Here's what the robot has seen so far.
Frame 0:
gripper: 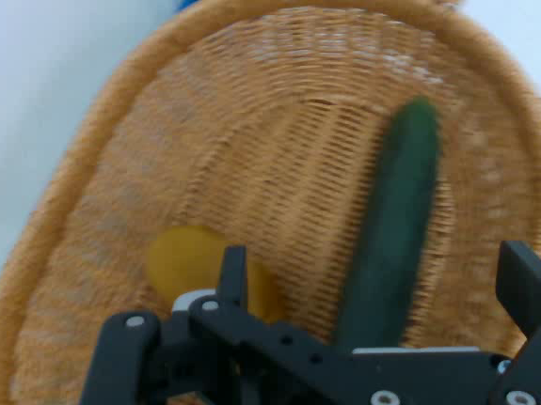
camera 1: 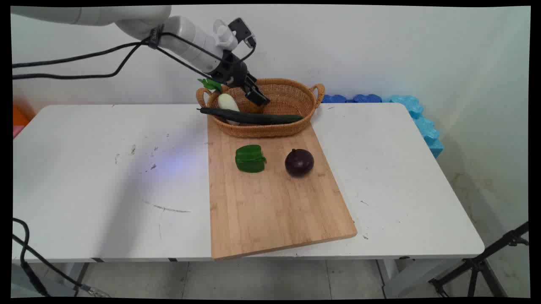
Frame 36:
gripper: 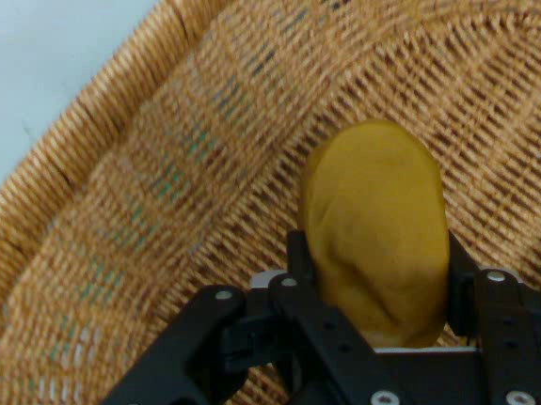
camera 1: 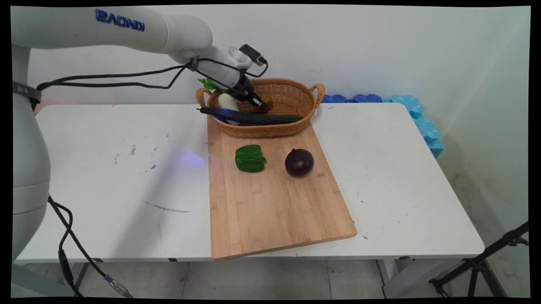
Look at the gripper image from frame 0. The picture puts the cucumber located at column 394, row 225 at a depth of 30 centimetres.
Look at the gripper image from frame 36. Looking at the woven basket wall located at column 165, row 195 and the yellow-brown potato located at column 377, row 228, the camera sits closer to the yellow-brown potato.
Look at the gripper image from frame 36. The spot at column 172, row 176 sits 23 centimetres from the camera.
